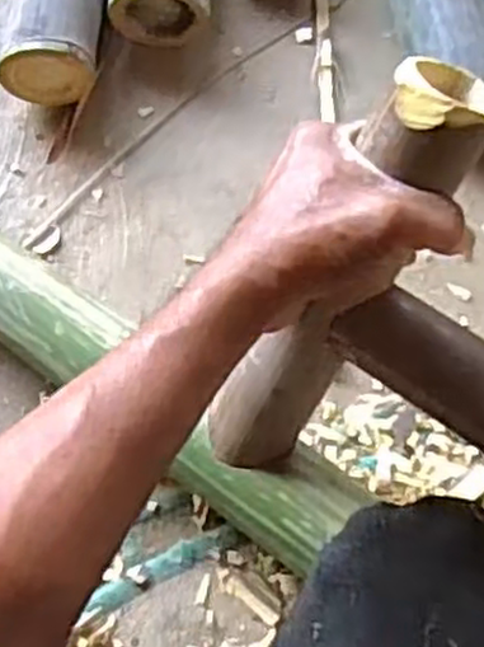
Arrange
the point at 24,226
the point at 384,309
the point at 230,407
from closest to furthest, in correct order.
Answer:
1. the point at 384,309
2. the point at 230,407
3. the point at 24,226

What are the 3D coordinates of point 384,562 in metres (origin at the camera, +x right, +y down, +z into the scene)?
(0.074, 0.125, 0.516)

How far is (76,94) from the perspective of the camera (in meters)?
0.706

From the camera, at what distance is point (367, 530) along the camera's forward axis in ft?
1.720

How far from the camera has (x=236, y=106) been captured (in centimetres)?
73.4

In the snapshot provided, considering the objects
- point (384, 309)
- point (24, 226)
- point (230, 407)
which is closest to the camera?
point (384, 309)

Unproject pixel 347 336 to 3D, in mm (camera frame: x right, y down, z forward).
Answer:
(55, 6, 496)

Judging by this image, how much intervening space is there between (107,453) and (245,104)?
44.6 centimetres

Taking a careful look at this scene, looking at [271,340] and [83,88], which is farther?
[83,88]

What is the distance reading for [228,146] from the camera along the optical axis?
72.1cm

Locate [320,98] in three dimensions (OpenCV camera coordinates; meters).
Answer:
(0.065, -0.184, 0.733)

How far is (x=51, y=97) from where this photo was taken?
2.308 feet

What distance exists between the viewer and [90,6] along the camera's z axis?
0.698 m

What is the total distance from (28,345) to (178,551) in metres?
0.165

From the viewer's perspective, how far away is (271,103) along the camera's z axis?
2.402 ft

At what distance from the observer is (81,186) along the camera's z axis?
711 mm

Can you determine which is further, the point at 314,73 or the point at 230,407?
the point at 314,73

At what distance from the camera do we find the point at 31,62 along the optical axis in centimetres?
67.6

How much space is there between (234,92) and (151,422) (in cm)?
43.4

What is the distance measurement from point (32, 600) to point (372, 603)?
0.770 ft

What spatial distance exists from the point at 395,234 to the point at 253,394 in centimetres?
14.9

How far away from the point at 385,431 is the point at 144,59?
0.364 m

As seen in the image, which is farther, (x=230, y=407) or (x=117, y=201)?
(x=117, y=201)
